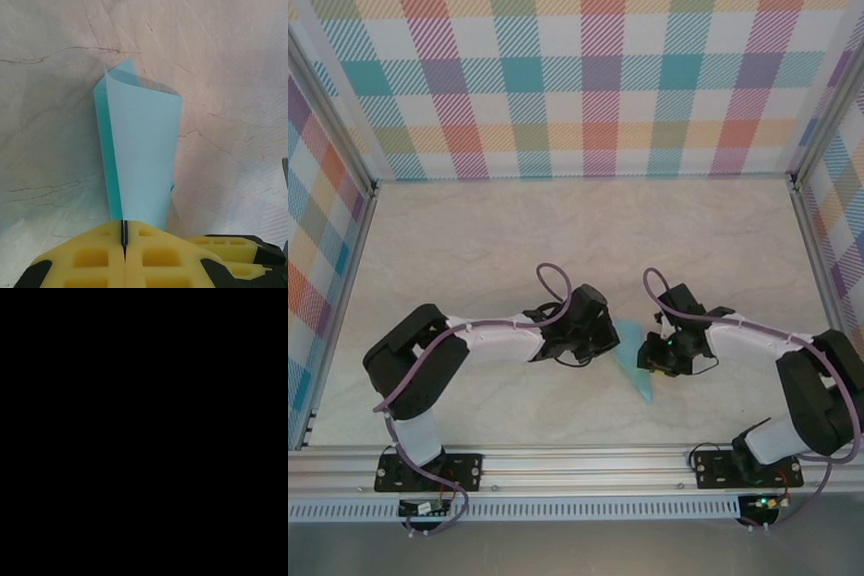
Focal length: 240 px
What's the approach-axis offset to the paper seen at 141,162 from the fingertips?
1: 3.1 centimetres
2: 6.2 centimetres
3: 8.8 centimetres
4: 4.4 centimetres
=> 4: 4.4 centimetres
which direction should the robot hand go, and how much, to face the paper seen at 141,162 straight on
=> right by 1.0 centimetres and up by 0.7 centimetres
